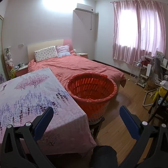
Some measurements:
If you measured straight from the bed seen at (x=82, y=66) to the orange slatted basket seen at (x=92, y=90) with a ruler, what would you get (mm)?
976 mm
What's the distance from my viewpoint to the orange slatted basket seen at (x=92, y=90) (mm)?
570 mm
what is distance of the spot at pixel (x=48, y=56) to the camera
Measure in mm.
1983 mm
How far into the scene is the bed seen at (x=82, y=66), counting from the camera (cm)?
146.3 cm
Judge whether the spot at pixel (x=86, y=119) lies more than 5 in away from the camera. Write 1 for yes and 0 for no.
1
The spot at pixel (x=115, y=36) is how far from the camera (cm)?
212.8 cm
